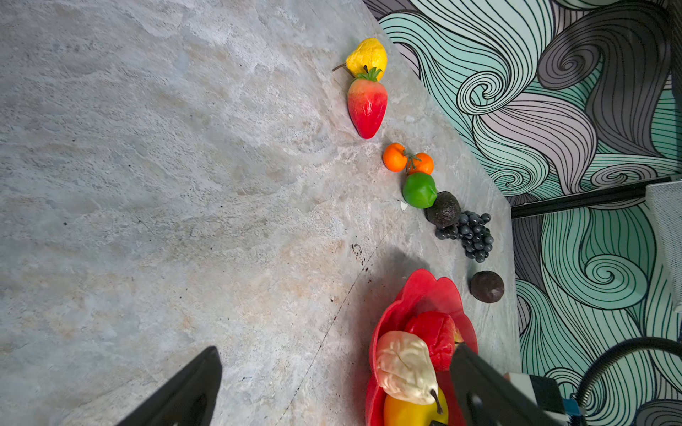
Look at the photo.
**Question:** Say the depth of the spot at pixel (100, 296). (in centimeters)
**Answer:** Approximately 16.1 centimeters.

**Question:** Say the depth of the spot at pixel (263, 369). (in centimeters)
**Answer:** Approximately 21.9 centimeters.

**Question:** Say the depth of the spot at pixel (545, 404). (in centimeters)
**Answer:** Approximately 24.9 centimeters.

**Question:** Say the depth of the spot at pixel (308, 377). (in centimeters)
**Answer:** Approximately 24.6 centimeters.

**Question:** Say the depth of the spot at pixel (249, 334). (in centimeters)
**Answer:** Approximately 21.7 centimeters.

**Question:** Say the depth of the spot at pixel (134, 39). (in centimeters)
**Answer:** Approximately 20.0 centimeters.

